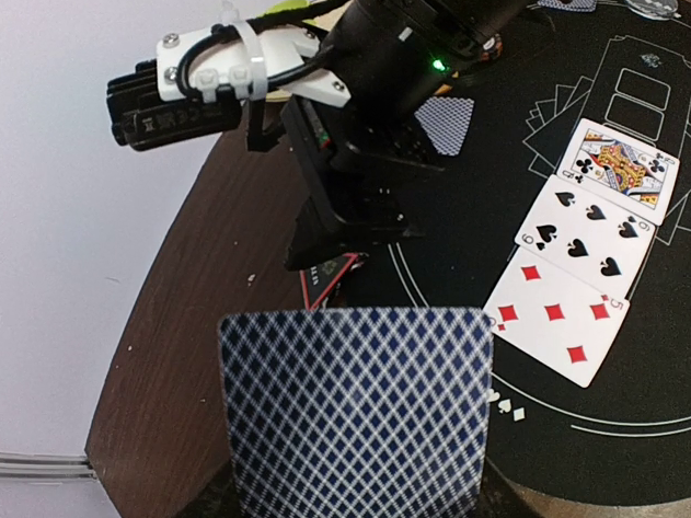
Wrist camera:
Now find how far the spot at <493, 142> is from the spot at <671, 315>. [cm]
roughly 18.2 cm
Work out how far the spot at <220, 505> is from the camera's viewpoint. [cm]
Its depth is about 6.3 cm.
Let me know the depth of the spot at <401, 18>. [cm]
11.9 cm from the camera.
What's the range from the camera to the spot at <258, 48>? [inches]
I'd say 4.4 in.
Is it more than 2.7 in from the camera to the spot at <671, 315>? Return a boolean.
true
